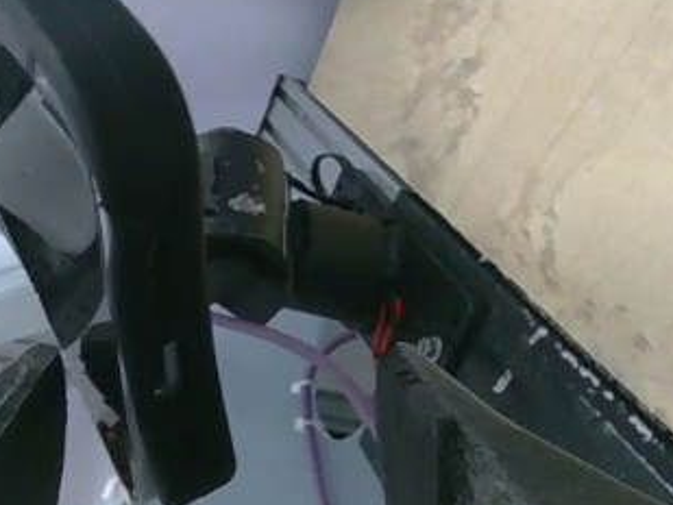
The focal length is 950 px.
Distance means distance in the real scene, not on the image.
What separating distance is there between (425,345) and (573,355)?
0.317 feet

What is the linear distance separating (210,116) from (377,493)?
0.731m

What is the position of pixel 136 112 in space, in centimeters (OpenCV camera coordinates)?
(-2.0, -1.4, 9.1)

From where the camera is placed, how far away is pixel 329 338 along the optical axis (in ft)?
1.995

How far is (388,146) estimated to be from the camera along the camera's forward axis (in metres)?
0.606

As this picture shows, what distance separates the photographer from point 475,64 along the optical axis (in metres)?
0.537

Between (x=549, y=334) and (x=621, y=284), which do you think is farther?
(x=549, y=334)

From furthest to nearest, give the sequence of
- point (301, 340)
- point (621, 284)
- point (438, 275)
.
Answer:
point (301, 340) > point (438, 275) > point (621, 284)

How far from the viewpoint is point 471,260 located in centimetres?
49.0

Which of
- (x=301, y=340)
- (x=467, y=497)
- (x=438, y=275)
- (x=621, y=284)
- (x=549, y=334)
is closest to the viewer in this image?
(x=467, y=497)

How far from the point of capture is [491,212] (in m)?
0.490

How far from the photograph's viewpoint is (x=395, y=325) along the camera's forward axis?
20.86 inches

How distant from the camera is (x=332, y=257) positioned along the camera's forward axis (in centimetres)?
51.8

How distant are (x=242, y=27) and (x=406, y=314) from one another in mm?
348

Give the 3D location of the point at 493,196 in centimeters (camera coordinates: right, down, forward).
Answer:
(7.8, -2.8, 49.3)

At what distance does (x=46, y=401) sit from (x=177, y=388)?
0.016 meters

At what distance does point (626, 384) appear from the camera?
0.382 m

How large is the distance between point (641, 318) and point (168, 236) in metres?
0.316

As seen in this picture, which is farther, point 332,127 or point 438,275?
point 332,127

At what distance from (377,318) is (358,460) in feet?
1.464

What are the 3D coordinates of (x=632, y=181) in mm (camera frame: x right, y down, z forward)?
(120, -29, 405)

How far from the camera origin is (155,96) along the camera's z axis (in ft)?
0.303

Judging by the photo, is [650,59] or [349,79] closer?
[650,59]
